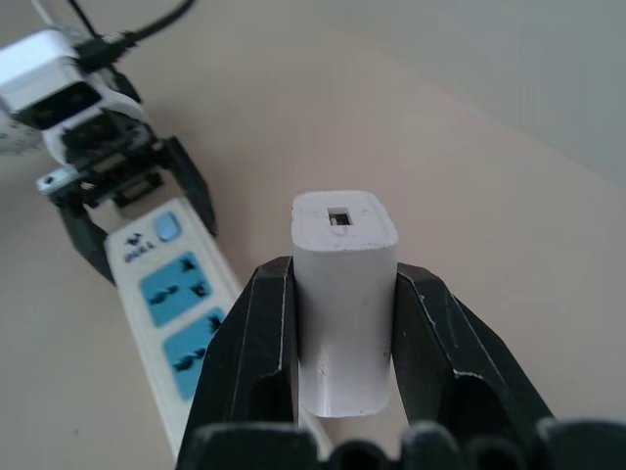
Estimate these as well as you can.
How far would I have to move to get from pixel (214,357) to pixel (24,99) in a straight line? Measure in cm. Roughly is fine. 22 cm
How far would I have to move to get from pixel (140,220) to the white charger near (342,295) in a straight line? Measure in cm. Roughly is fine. 21 cm
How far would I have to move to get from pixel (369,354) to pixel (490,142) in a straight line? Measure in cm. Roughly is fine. 25 cm
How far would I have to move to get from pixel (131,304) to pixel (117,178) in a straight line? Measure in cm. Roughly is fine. 10 cm
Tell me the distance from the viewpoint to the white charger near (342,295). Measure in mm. 81 mm
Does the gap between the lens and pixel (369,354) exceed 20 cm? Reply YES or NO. NO
